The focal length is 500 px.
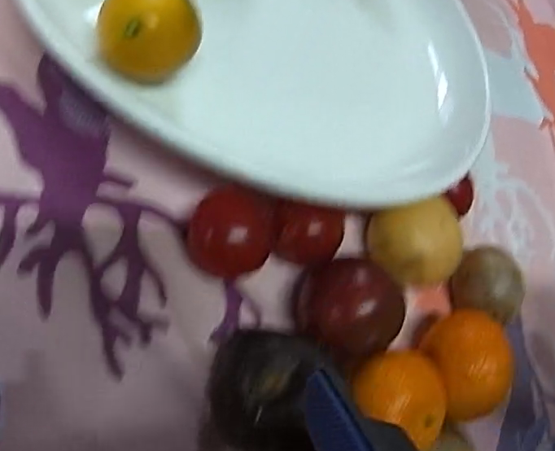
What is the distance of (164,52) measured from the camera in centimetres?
16.2

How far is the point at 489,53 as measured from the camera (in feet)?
1.083

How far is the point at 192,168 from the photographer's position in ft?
0.631

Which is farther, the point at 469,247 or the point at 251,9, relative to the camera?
the point at 469,247

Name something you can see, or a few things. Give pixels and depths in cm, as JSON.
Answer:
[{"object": "white plate", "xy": [394, 116], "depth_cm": 24.7}]

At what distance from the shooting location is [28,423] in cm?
13.5

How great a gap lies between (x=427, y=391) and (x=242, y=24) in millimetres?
177

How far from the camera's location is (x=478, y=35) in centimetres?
33.3

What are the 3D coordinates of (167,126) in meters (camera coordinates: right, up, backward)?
(-0.033, 0.031, -0.150)

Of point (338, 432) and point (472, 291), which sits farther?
point (472, 291)

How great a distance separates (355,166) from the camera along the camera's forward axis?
0.721 ft

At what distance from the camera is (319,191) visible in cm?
16.7

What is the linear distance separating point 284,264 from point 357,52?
0.423 feet

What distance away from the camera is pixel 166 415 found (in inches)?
6.22

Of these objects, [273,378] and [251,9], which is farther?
[251,9]

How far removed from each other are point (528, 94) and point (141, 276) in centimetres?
31.5

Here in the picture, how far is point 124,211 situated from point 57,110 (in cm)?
4.9

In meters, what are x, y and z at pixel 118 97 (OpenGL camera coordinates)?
(-0.048, 0.040, -0.146)
